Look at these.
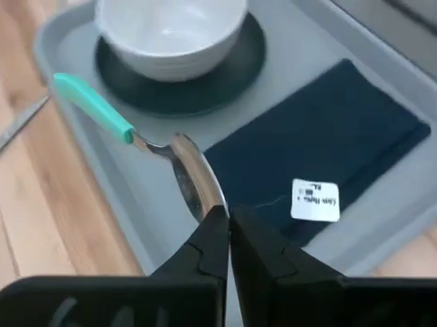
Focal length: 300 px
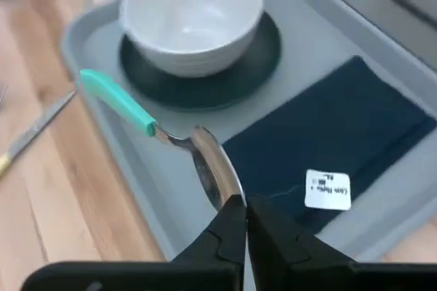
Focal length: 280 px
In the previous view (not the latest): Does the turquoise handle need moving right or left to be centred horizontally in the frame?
Right.
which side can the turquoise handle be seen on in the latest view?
Left.
